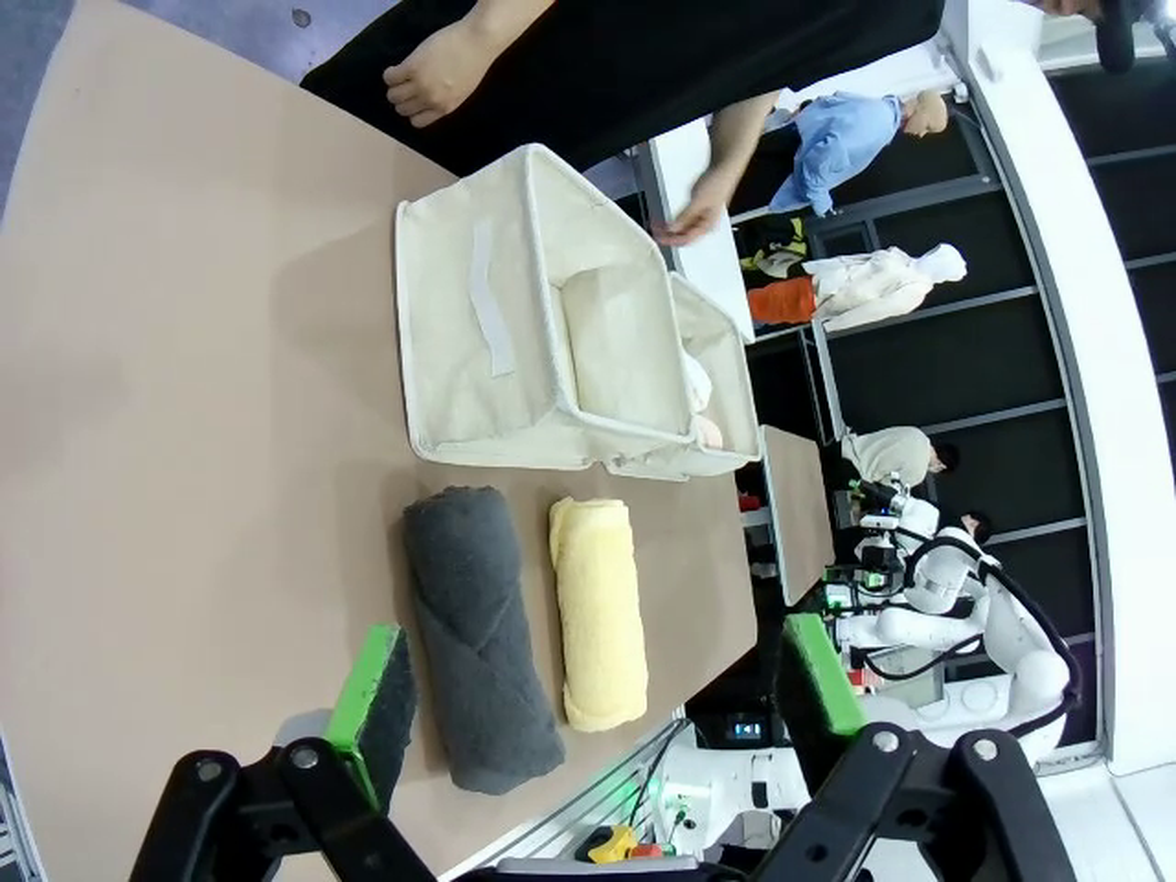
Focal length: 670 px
Can you tell how far the yellow towel near (607,675) is from the camera? In cm, please.
About 57.1 cm.

Depth estimate for the dark grey towel near (497,721), please. In cm, please.
About 40.8 cm.

How far should the jaws open to grab the yellow towel near (607,675)? In cm, please.
About 7.3 cm.

Distance from the yellow towel near (607,675) to the dark grey towel near (497,721)? In cm, please.
About 18.1 cm.

For a 20 cm opening, is the dark grey towel near (497,721) narrow enough?
Yes.

Check the length of the yellow towel near (607,675). In cm, please.
About 20.7 cm.

